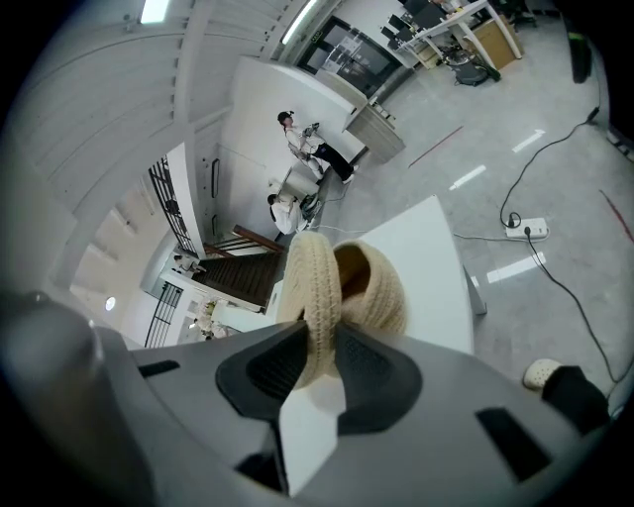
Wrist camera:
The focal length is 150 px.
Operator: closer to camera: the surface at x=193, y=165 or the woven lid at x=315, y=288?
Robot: The woven lid at x=315, y=288
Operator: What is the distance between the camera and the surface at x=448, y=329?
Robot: 0.10 m
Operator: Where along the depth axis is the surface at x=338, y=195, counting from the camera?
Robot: 2.34 m
